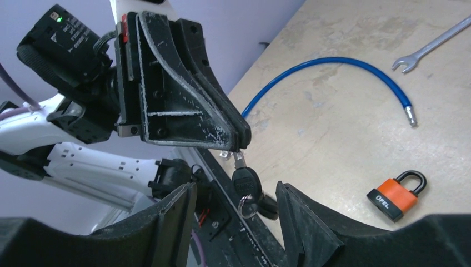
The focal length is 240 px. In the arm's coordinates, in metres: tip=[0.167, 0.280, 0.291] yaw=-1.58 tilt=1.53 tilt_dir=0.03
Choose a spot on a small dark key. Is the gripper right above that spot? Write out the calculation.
Small dark key: at (246, 180)
Where the gripper would land: (242, 183)
Error right in the image ~ 0.003 m
Error up in the image ~ 0.001 m
Image right, in the arm's axes = (cos(yaw), sin(yaw)) = (cos(-1.58), sin(-1.58)) = (-0.009, -1.000)
Image up, in the arm's axes = (-sin(yaw), cos(yaw)) = (1.000, -0.009)
Move = error right * image right + error up * image up = 0.003 * (-0.009, -1.000) + 0.001 * (1.000, -0.009) = (0.001, -0.003) m
Target = tip + move = (0.167, 0.280) + (0.001, -0.003) = (0.168, 0.277) m
Distance to move = sqrt(0.001**2 + (-0.003)**2) = 0.003 m
Lined up (within 0.02 m)? 0.003 < 0.02, so yes
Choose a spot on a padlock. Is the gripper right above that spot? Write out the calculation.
Padlock: at (391, 197)
Where the gripper would land: (242, 183)
Error right in the image ~ 0.053 m
Error up in the image ~ 0.067 m (measured parallel to the ground, though from here the point appears below the landing spot)
Image right, in the arm's axes = (cos(yaw), sin(yaw)) = (cos(-1.58), sin(-1.58)) = (-0.009, -1.000)
Image up, in the arm's axes = (-sin(yaw), cos(yaw)) = (1.000, -0.009)
Move = error right * image right + error up * image up = 0.053 * (-0.009, -1.000) + 0.067 * (1.000, -0.009) = (0.067, -0.054) m
Target = tip + move = (0.167, 0.280) + (0.067, -0.054) = (0.234, 0.226) m
Distance to move = sqrt(0.067**2 + (-0.054)**2) = 0.086 m
Lined up (within 0.02 m)? 0.086 >= 0.02, so no
